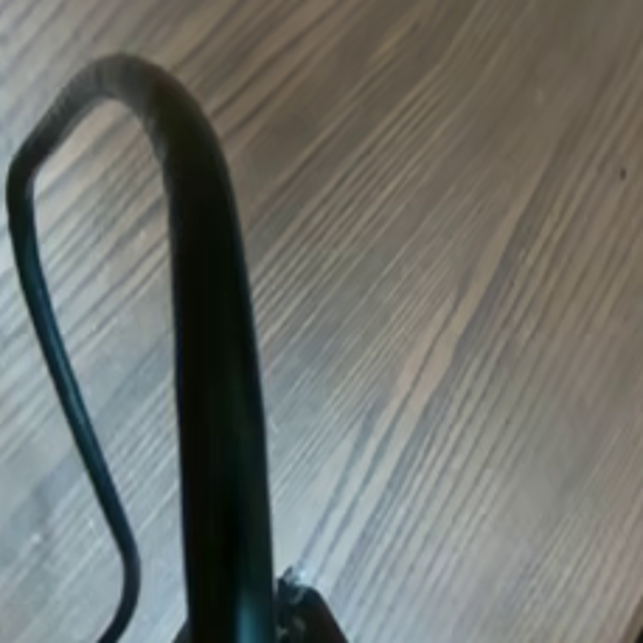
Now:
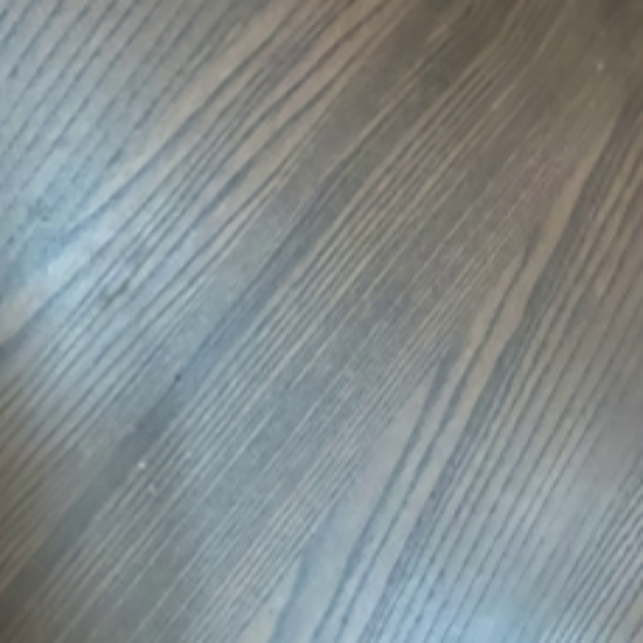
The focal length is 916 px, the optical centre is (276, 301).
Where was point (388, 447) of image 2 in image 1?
[309, 507]
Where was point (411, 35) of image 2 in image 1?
[356, 50]
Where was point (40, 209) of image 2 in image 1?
out of view
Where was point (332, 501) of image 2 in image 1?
hidden
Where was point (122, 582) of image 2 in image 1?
out of view
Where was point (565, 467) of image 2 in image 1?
[482, 521]
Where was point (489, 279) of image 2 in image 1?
[420, 323]
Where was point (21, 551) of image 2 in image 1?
out of view
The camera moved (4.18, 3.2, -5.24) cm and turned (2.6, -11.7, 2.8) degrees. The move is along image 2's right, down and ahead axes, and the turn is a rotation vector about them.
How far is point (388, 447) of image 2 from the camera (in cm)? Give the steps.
Same point in image 1: (309, 507)
Lens distortion: small
Without the rotation = (309, 507) rotated by (-2.6, 11.7, -2.8) degrees = (514, 552)
Parallax in x = 514 - 388 = 126 px
Pixels from centre = 514 - 276 = 238 px
Depth = (focal length * move right - pixels from centre * move ahead) / parallax = (916 * 4.18 - 238 * (-5.24)) / 126 = (3828.88 - (-1247.12)) / 126 = 5076 / 126 = 40.3 cm
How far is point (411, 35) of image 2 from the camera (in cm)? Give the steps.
Same point in image 1: (356, 50)
Lens distortion: small
Without the rotation = (356, 50) rotated by (-2.6, 11.7, -2.8) degrees = (537, 77)
Parallax in x = 537 - 411 = 126 px
Pixels from centre = 537 - 276 = 261 px
Depth = (focal length * move right - pixels from centre * move ahead) / parallax = (916 * 4.18 - 261 * (-5.24)) / 126 = (3828.88 - (-1367.64)) / 126 = 5196.52 / 126 = 41.2 cm
